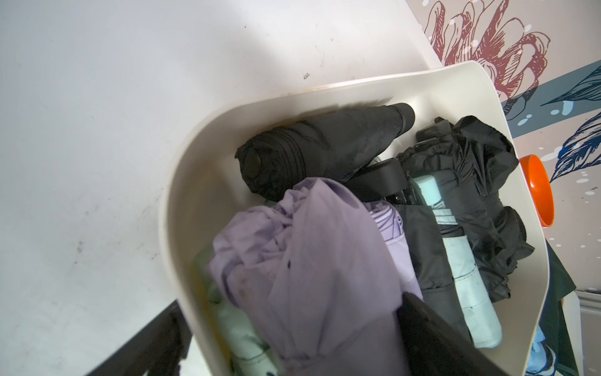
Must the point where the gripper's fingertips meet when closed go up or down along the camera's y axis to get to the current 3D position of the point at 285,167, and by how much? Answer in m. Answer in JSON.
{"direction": "up", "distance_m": 0.059}

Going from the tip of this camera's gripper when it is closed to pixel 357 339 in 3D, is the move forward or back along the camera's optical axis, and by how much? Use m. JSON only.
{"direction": "back", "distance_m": 0.020}

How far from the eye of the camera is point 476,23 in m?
0.355

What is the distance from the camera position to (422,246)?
16.4 centimetres

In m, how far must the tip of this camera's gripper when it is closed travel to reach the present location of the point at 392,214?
0.086

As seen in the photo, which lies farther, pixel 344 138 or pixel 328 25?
pixel 328 25

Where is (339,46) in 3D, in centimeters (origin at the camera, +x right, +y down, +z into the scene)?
(4.9, -14.7, 24.3)

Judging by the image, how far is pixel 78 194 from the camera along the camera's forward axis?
11.5 cm

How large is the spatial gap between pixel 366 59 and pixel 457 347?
11.05 inches

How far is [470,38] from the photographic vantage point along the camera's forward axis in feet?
1.217

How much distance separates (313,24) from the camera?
227mm

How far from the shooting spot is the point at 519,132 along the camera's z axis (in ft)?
1.427

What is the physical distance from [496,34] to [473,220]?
0.342m

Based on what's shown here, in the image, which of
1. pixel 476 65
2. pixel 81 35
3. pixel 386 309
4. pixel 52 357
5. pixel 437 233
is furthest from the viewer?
pixel 476 65

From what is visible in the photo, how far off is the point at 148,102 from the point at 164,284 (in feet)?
0.358

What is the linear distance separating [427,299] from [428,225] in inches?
2.15

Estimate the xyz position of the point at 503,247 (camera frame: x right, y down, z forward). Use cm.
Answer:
(21.5, 6.2, 22.0)

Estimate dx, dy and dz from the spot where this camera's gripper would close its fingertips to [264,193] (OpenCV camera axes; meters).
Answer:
(-0.021, -0.045, 0.038)

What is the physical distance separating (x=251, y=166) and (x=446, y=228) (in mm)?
185

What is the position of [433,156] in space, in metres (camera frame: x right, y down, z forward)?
(0.138, -0.025, 0.213)

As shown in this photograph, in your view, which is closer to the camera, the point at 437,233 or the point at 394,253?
the point at 394,253

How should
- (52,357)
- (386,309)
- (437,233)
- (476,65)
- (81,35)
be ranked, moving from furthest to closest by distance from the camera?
(476,65) > (437,233) > (81,35) > (52,357) > (386,309)

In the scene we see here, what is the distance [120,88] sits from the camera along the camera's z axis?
0.434ft

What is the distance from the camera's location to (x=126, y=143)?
0.129 meters

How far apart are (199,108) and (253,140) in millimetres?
62

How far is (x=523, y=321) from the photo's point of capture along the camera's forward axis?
21.2cm

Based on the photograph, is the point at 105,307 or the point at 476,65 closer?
the point at 105,307
